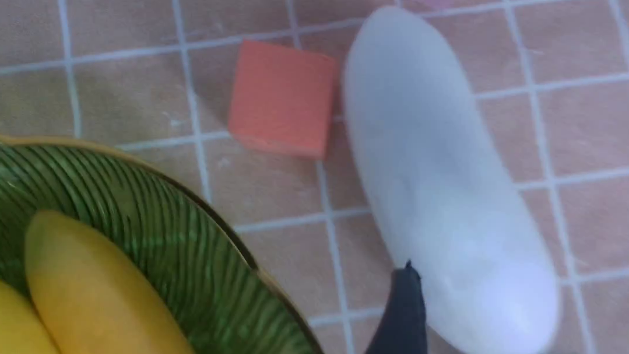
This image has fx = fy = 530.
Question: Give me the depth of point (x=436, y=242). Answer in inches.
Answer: Approx. 6.6 in.

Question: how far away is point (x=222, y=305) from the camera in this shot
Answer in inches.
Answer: Approx. 7.7 in.

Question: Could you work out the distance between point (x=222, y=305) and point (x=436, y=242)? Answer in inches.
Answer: Approx. 3.2 in.

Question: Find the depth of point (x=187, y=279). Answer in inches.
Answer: Approx. 7.8 in.

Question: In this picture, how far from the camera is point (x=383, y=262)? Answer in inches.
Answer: Approx. 8.7 in.

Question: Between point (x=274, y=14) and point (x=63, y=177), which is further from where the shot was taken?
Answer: Point (x=274, y=14).

